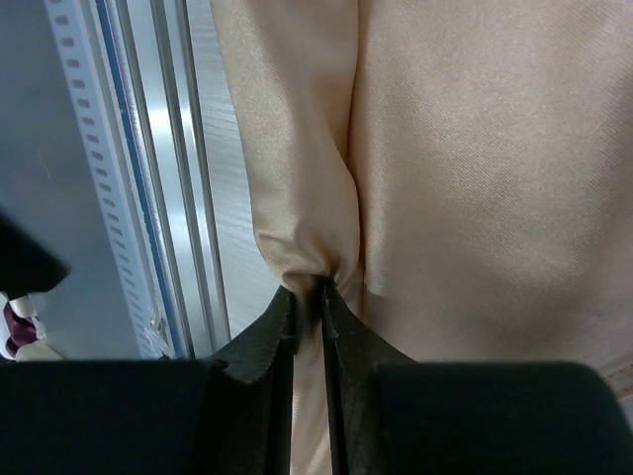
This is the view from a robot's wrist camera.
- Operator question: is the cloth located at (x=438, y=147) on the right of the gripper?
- yep
